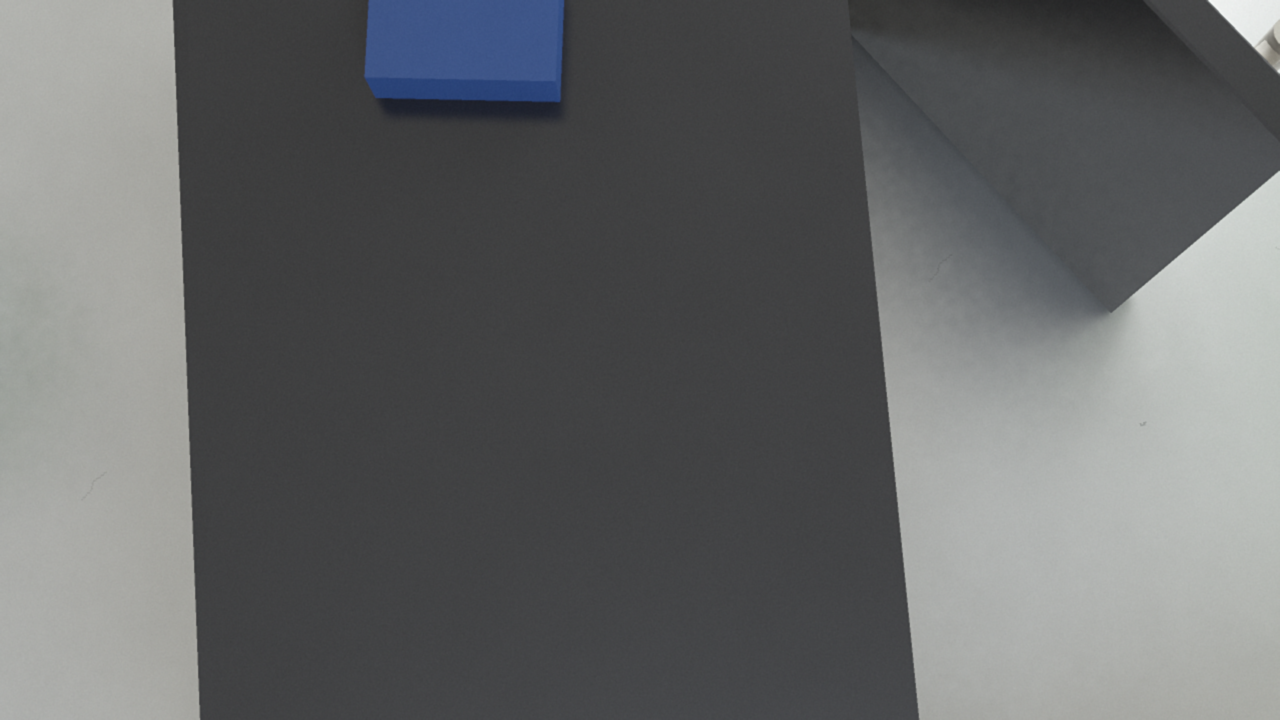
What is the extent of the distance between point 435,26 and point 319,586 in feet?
0.52

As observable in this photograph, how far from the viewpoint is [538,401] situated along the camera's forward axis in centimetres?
52.6

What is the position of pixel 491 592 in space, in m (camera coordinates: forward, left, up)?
(0.517, 0.041, -0.063)

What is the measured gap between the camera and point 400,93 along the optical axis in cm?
53.6

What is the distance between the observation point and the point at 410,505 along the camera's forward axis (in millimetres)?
522

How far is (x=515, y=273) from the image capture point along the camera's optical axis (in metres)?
0.53

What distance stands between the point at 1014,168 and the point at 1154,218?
92mm

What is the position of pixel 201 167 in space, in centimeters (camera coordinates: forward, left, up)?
(53.9, 12.5, 5.5)

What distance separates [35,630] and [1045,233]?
433mm

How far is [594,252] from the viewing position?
0.53 meters

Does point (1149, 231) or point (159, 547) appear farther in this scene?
point (159, 547)

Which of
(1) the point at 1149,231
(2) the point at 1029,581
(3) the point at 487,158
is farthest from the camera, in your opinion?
(2) the point at 1029,581

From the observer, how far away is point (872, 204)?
0.78 meters

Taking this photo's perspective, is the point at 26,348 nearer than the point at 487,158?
No

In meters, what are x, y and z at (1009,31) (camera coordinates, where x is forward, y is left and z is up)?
(0.641, -0.125, 0.111)

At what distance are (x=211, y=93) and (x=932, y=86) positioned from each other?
31.5 centimetres

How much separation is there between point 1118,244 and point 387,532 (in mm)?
317

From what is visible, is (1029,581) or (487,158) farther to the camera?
(1029,581)

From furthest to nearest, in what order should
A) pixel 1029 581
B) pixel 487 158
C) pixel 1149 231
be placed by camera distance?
pixel 1029 581 → pixel 1149 231 → pixel 487 158

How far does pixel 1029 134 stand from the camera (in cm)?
69.5

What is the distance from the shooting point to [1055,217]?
736mm

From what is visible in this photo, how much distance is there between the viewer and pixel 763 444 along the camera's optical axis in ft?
1.71

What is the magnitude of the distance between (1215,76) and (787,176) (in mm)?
125
